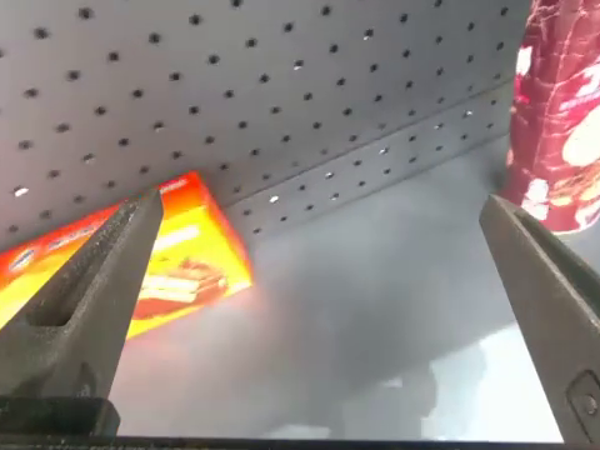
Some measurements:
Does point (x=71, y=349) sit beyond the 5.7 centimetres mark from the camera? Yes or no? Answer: yes
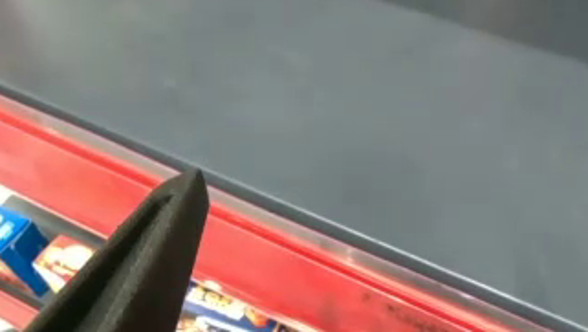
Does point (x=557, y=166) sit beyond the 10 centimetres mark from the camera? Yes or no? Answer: yes
